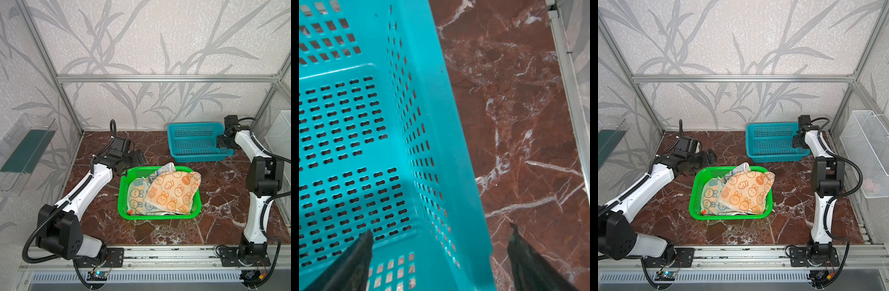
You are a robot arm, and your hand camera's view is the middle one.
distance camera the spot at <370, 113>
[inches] 7.0
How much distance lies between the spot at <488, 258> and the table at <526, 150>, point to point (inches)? 6.4
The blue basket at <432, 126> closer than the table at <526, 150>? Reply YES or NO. YES
